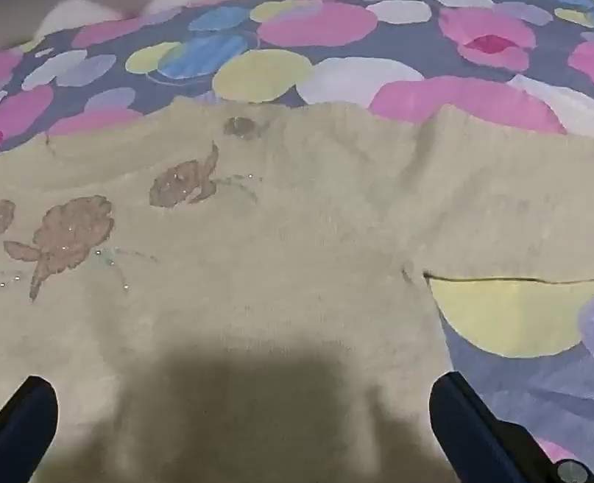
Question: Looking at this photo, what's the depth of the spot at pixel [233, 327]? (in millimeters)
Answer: Its depth is about 208mm.

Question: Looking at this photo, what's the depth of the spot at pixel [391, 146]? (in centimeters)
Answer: Depth: 29.6cm.

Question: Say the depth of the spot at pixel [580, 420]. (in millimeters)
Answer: Maybe 150mm.

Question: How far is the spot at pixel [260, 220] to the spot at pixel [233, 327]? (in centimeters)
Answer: roughly 7.6cm

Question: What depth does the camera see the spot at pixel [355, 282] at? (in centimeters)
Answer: The camera is 21.8cm from the spot at pixel [355, 282].

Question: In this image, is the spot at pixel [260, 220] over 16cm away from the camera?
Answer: yes

